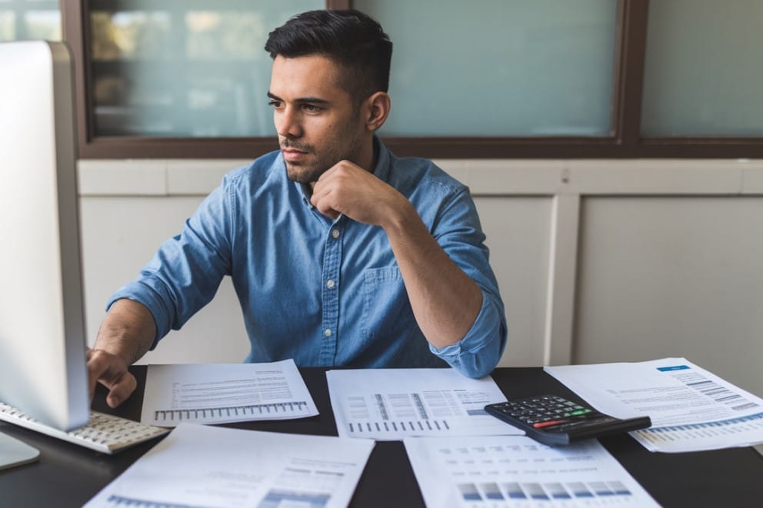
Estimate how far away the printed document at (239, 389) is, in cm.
113.1
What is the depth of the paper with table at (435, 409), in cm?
109.7
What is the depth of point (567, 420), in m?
0.980
